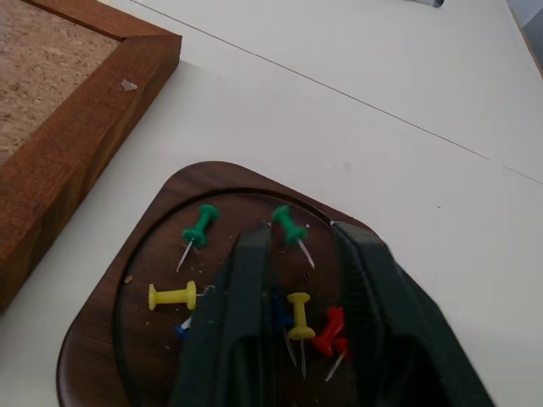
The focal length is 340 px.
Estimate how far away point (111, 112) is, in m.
0.116
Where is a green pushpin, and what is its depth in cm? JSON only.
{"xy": [195, 236], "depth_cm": 10.8}
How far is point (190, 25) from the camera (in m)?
0.184
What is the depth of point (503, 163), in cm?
21.5
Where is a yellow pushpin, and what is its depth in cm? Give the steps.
Pixel: (176, 298)
Endpoints: (148, 295), (195, 295)
Size in the image = 195 - 148 = 47 px
Actual size ≈ 1.3 cm
Distance = focal length * actual size / size in the image = 340 * 1.3 / 47 = 9.4 cm
